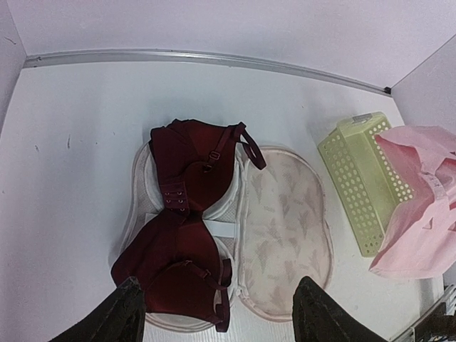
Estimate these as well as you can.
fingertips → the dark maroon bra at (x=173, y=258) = 23.8 centimeters
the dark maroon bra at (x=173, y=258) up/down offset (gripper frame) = 15.7 centimeters down
